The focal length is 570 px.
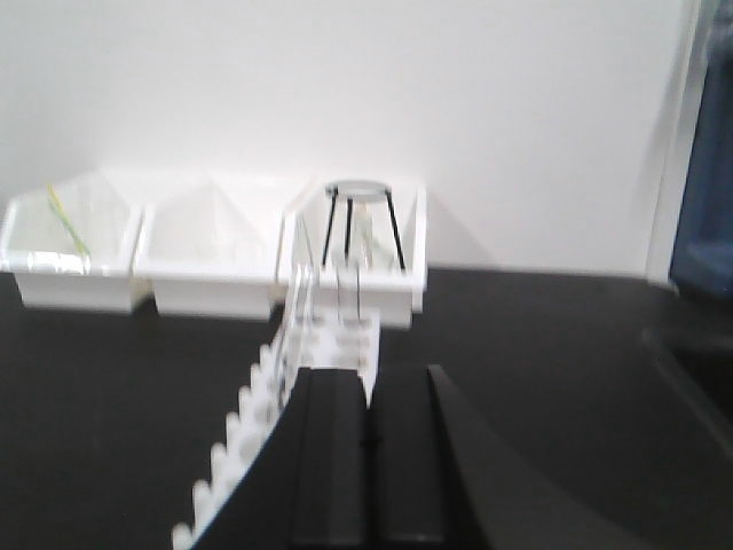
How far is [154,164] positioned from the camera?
80.9cm

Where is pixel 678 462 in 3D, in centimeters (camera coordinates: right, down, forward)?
(22.8, 15.2, 41.6)

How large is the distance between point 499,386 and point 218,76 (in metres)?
0.542

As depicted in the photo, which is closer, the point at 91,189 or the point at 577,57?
the point at 577,57

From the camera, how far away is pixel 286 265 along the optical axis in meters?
0.599

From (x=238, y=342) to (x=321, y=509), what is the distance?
20.65 inches

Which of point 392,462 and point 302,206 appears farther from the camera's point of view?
point 302,206

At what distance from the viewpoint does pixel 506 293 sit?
719 mm

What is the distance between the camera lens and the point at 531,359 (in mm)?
557

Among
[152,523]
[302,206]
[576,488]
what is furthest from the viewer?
[302,206]

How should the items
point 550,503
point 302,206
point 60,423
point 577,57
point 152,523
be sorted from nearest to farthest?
1. point 550,503
2. point 152,523
3. point 60,423
4. point 302,206
5. point 577,57

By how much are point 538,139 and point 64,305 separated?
618 millimetres

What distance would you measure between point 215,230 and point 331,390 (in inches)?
28.68

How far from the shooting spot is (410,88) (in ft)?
2.442

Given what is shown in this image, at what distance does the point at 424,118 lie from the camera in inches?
29.72

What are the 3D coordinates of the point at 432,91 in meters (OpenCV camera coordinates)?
(0.087, -0.216, 0.743)

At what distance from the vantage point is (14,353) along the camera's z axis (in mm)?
548

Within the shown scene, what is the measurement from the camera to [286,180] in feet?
2.610

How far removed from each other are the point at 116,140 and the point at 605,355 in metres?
0.688

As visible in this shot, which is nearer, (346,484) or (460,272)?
(346,484)

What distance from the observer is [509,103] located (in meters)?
0.740

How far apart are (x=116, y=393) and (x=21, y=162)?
510 mm

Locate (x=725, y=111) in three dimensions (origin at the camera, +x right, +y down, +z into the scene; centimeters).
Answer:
(43.8, -17.5, 69.3)
